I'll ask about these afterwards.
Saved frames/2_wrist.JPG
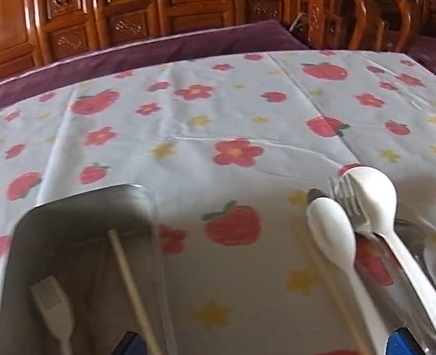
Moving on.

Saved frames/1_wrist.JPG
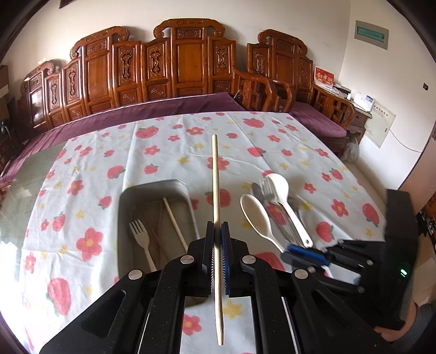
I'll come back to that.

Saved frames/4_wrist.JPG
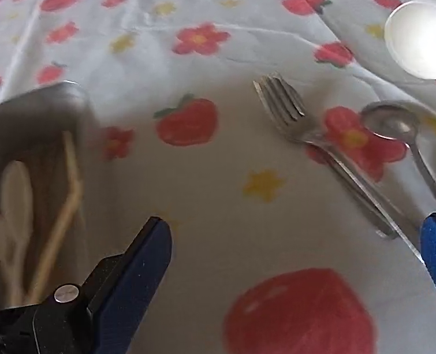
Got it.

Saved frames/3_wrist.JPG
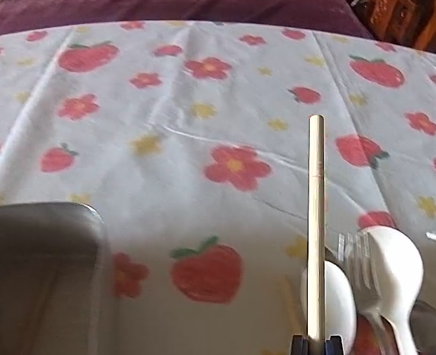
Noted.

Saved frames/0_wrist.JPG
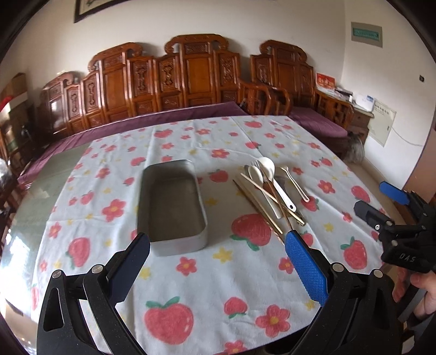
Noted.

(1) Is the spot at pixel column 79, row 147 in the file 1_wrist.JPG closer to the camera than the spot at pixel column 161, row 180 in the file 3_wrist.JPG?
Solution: nope
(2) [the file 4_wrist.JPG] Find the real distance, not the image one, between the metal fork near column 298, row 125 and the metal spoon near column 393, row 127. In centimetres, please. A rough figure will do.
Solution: about 7 cm
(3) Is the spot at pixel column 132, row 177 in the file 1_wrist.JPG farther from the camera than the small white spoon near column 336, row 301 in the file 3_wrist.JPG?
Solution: yep
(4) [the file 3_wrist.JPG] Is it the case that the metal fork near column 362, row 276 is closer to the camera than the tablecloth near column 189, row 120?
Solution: yep
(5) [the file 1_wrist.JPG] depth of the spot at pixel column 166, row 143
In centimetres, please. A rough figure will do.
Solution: about 46 cm
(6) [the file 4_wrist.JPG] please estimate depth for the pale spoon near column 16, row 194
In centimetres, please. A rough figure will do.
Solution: about 23 cm
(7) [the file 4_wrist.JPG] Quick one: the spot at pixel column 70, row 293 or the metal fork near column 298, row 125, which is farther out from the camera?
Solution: the metal fork near column 298, row 125
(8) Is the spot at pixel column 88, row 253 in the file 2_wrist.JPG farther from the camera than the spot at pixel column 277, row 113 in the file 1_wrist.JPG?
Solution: nope
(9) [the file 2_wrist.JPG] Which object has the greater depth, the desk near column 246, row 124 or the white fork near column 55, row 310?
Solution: the desk
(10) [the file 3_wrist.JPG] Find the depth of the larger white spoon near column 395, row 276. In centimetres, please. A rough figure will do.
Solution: about 25 cm
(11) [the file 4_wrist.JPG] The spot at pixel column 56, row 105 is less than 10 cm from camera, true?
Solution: nope
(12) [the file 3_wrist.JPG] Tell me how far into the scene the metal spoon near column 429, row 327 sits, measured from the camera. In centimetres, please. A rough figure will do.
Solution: about 24 cm
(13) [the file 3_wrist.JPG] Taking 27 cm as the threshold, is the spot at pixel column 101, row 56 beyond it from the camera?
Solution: yep
